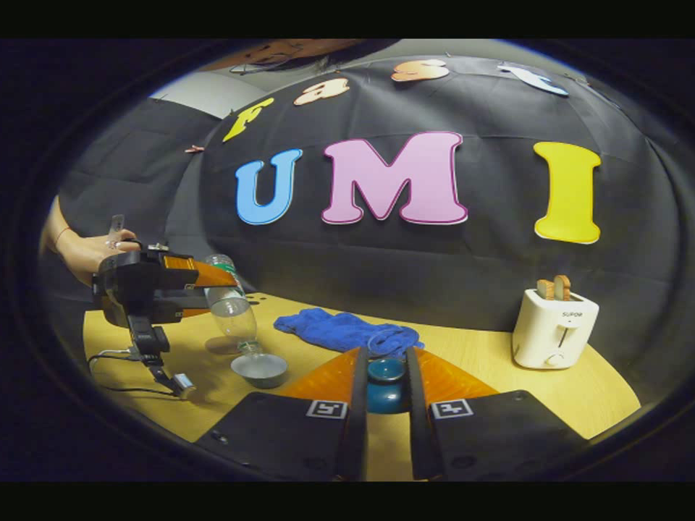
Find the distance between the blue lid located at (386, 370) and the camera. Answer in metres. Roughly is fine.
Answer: Approx. 0.11m
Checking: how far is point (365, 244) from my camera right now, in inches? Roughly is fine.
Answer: Approx. 23in
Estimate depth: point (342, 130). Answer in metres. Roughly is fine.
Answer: Approx. 0.54m
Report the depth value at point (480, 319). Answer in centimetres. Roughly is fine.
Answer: Approx. 48cm
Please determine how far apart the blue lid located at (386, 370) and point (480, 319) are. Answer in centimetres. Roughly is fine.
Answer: Approx. 50cm
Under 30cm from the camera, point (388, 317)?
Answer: No
